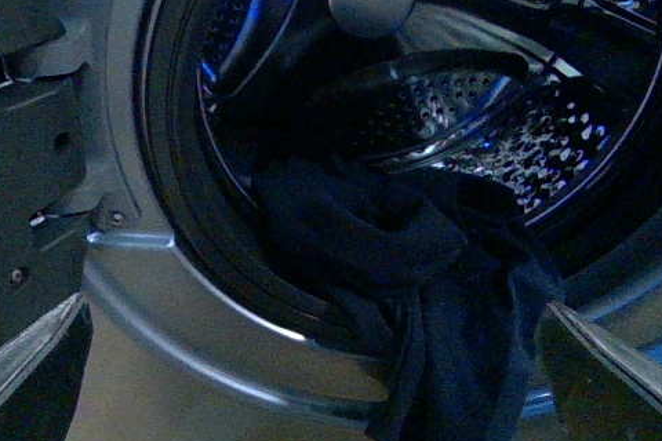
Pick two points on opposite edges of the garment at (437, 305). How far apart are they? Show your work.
True span: about 15.3 cm
Endpoints: (364, 346), (543, 247)
Span in the image = sqrt((543 - 364)^2 + (346 - 247)^2) = 205 px
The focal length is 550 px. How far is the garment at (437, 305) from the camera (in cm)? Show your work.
Distance from the camera = focal length * true span / span in the image = 550 * 15.3 / 205 = 41.0 cm
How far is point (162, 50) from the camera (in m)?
0.295
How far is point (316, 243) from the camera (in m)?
0.405
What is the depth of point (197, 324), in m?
0.409
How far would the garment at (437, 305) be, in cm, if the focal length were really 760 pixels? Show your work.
Distance from the camera = focal length * true span / span in the image = 760 * 15.3 / 205 = 56.7 cm
